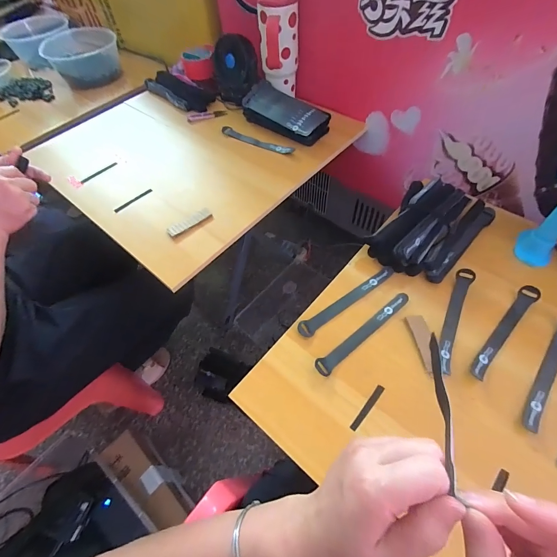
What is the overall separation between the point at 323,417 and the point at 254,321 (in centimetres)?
64.5

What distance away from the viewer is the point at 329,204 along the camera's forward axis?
116.4 centimetres

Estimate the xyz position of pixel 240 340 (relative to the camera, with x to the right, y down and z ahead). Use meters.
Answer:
(-0.122, 0.201, 0.992)

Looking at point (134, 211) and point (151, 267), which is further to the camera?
point (134, 211)

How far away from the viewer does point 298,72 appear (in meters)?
0.845

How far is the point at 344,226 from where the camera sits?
1.162 m

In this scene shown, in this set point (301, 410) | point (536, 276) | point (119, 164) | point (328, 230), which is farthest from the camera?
point (328, 230)

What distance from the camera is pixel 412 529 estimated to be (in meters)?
0.174

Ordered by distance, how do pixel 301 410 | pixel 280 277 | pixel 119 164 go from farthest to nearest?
pixel 280 277, pixel 119 164, pixel 301 410

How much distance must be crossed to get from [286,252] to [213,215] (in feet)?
2.091

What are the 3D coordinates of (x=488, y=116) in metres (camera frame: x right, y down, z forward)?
(0.406, -0.313, 0.594)

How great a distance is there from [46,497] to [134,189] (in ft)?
2.270

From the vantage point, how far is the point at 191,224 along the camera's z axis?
1.894ft

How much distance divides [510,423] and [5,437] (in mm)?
871

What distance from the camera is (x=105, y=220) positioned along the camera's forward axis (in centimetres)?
60.7

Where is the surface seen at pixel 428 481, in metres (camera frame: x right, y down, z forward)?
(0.085, 0.115, 0.174)

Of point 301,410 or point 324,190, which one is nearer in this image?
point 301,410

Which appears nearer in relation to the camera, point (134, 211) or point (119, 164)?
point (134, 211)

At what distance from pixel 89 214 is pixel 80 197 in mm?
80

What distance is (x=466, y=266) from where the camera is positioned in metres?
0.533

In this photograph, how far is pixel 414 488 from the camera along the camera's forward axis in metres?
0.174

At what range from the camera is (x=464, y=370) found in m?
0.438

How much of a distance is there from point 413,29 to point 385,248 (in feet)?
1.512
